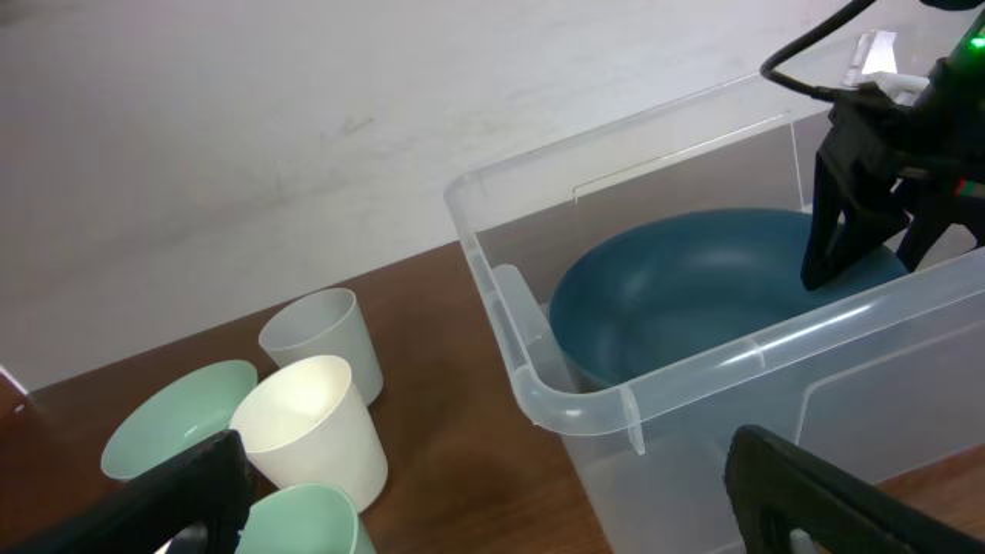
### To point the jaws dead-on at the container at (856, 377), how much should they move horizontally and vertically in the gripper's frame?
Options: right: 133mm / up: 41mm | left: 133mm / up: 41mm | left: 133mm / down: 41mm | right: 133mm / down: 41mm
right: 133mm / down: 41mm

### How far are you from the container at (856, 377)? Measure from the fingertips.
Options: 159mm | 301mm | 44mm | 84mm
159mm

